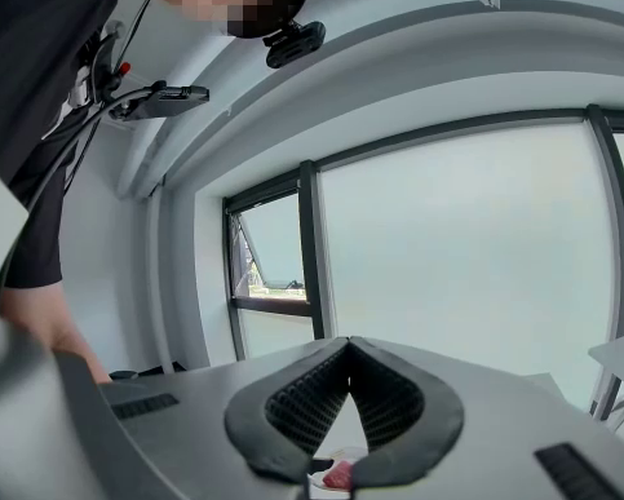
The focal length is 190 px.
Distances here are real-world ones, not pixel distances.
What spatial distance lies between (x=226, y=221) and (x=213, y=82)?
109.1 centimetres

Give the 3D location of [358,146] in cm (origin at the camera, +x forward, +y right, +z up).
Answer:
(93.4, 23.4, 55.1)

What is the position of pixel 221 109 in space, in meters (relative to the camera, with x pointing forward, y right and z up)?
(0.818, -0.475, 0.682)

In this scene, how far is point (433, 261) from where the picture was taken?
80.6cm

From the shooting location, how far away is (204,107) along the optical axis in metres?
0.80

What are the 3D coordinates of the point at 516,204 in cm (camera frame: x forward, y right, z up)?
(56.7, 89.3, 19.5)

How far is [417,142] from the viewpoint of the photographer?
79.5cm

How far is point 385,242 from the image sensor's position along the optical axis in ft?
3.08

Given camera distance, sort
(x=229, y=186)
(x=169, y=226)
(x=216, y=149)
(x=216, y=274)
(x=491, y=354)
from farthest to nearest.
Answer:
1. (x=169, y=226)
2. (x=216, y=274)
3. (x=229, y=186)
4. (x=216, y=149)
5. (x=491, y=354)

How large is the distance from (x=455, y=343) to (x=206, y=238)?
1779mm

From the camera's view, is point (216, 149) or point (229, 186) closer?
point (216, 149)

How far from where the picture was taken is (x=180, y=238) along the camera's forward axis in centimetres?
161.5

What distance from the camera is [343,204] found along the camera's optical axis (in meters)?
1.07

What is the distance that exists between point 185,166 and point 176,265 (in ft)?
2.89

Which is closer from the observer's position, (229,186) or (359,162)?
(359,162)

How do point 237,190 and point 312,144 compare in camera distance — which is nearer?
point 312,144

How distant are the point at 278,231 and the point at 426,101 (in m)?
1.23

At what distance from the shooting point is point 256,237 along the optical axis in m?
1.66

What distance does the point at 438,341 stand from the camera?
79.2cm

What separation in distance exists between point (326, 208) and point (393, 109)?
0.65 meters

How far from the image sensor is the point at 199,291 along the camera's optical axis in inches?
55.51

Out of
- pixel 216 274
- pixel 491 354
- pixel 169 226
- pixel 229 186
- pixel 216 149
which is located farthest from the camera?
pixel 169 226

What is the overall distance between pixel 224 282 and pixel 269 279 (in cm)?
38.2
